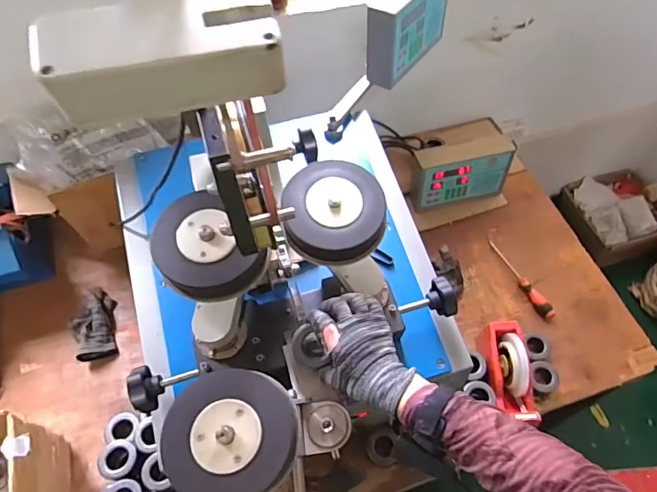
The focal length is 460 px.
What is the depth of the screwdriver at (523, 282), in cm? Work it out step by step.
Edges: (488, 240), (552, 319)
True size parallel to the image plane: about 22.7 cm
Size in the image = sqrt((552 - 488)^2 + (319 - 240)^2) = 102 px
Distance = focal length * true size / size in the image = 460 * 22.7 / 102 = 102.4 cm
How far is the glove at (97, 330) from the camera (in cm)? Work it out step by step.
Edges: (92, 289), (95, 362)
True size parallel to the image plane: about 14.9 cm
Size in the image = sqrt((95 - 92)^2 + (362 - 289)^2) = 73 px
Distance = focal length * true size / size in the image = 460 * 14.9 / 73 = 93.9 cm
